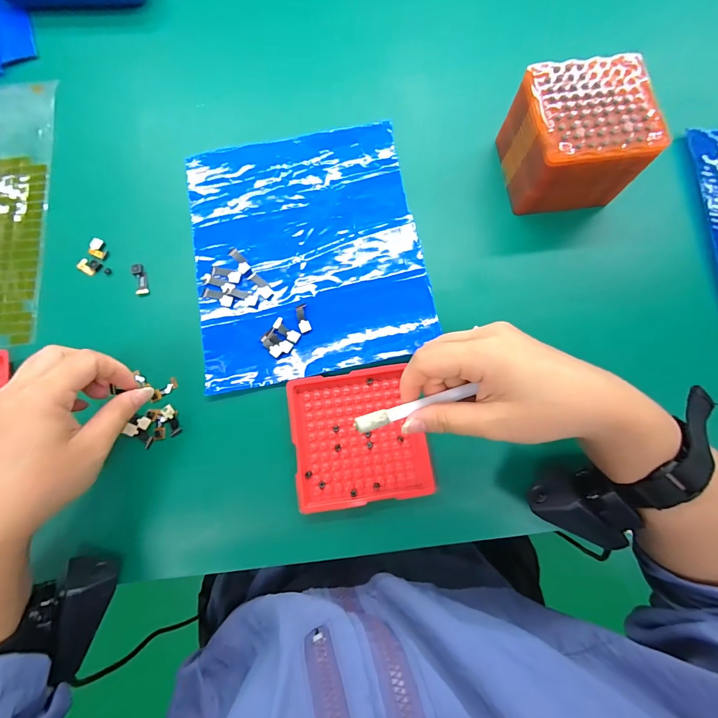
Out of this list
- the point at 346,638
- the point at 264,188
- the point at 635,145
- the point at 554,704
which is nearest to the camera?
the point at 554,704

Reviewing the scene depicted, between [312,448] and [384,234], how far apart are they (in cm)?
19.1

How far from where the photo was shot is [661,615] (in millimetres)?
241

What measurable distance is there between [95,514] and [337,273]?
10.49 inches

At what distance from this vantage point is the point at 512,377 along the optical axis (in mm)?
192

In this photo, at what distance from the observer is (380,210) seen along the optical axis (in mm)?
328

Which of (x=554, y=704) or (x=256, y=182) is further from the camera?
(x=256, y=182)

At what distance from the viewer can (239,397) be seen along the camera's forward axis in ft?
0.953

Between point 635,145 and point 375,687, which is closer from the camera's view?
point 375,687

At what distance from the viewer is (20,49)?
1.269ft

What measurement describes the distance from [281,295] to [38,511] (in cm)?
21.1

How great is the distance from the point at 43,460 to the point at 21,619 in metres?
0.100

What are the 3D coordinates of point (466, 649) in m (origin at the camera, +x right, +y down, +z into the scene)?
(0.062, 0.167, 0.204)

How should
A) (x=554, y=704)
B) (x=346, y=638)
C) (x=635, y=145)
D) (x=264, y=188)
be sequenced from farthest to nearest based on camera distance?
(x=264, y=188)
(x=635, y=145)
(x=346, y=638)
(x=554, y=704)

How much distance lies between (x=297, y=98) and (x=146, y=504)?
1.553 ft

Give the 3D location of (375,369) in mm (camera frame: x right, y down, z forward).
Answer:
(13, 9, 292)

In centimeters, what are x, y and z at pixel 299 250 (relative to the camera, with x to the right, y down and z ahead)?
(-5.3, -9.5, 32.4)

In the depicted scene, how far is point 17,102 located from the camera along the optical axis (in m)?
0.367

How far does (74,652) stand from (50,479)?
132 mm

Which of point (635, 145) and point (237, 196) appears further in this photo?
point (237, 196)

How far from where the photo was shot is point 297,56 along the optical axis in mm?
464

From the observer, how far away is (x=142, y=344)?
1.014ft

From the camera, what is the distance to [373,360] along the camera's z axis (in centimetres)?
29.0
